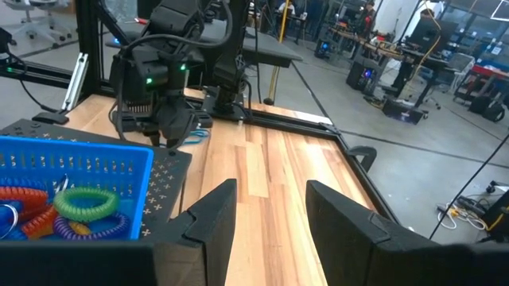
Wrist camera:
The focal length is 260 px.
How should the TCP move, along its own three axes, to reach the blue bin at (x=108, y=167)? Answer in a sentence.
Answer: Measured from the fingertips in the end effector's frame, the blue bin at (x=108, y=167) lies 14.6 cm left, 4.9 cm down and 12.3 cm forward.
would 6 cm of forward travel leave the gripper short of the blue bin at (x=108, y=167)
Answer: yes
